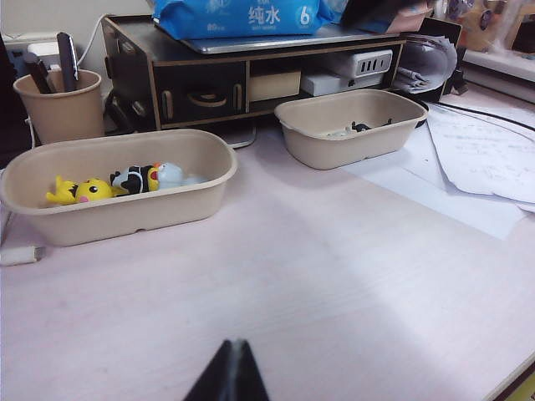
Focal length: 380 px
Along the tool axis, the pen cup sits beyond the tool tip by 28 cm.
Aligning the TCP with the pen cup requires a shift to the left.
